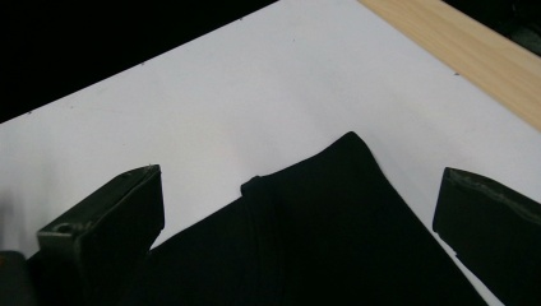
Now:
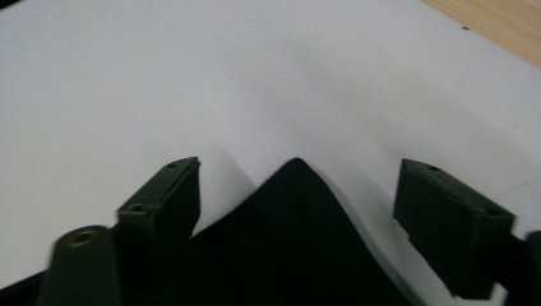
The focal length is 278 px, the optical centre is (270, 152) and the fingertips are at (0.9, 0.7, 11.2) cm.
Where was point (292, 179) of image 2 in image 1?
[346, 144]
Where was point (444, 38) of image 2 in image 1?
[441, 79]
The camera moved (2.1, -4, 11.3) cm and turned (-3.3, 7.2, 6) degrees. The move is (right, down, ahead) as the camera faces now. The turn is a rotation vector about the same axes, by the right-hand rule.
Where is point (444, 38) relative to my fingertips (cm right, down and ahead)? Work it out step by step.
Match in image 1: (441, 79)
Lens distortion: small
Without the rotation = (441, 79) rotated by (3.3, -7.2, -6) degrees = (390, 52)
Disparity in x = 390 - 444 = -54 px
Pixels from centre = 390 - 270 = 120 px
Depth = (focal length * move right - pixels from centre * move ahead) / disparity = (278 * 2.1 - 120 * 11.3) / (-54) = (583.8 - 1356) / (-54) = -772.2 / (-54) = 14.3 cm
Right of the camera = (x - centre x) * depth / focal length = (444 - 270) * 14.3 / 278 = 9.0 cm
Down from the camera = (y - centre y) * depth / focal length = (38 - 152) * 14.3 / 278 = -5.9 cm
Offset = (right, down, depth) - fingertips = (9.0, -5.9, 14.3) - (0.9, 0.7, 11.2) = (8.1, -6.6, 3.1) cm
If I closed now, would that point be between the fingertips? no
